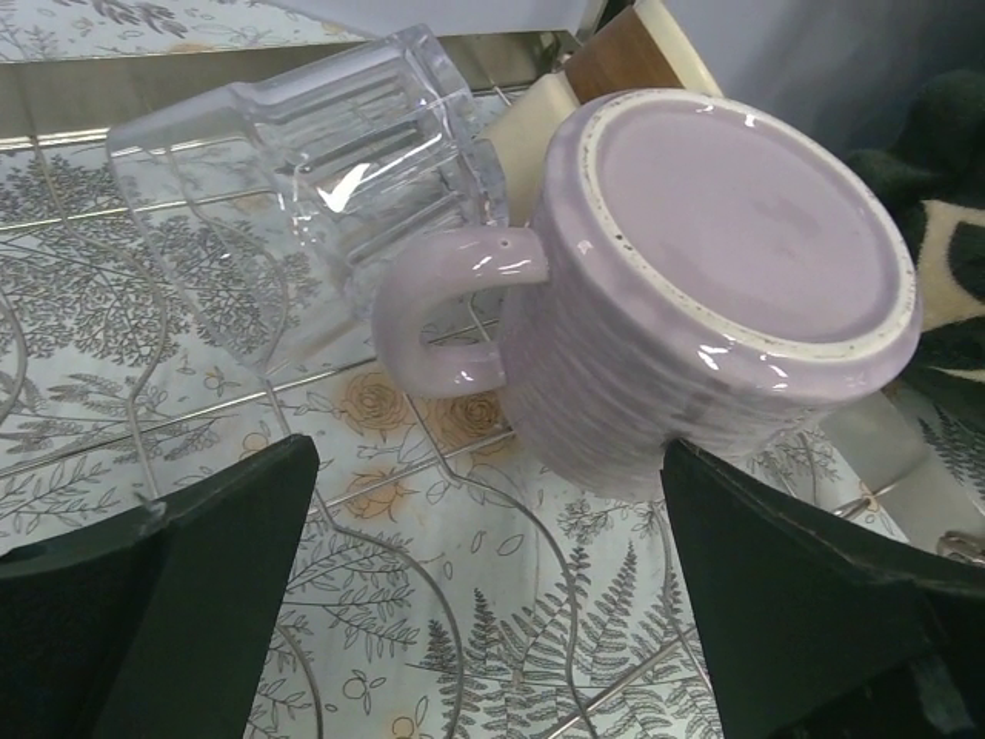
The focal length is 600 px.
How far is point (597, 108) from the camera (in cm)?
15.2
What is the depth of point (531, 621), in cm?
21.5
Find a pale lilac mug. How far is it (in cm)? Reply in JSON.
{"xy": [693, 277], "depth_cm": 12.8}
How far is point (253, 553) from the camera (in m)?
0.115
